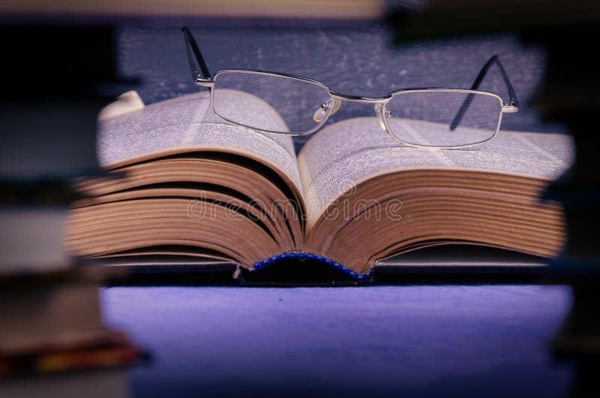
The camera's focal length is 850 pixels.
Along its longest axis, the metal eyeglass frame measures 14.0 centimeters.
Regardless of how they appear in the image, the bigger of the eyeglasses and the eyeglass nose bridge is the eyeglasses.
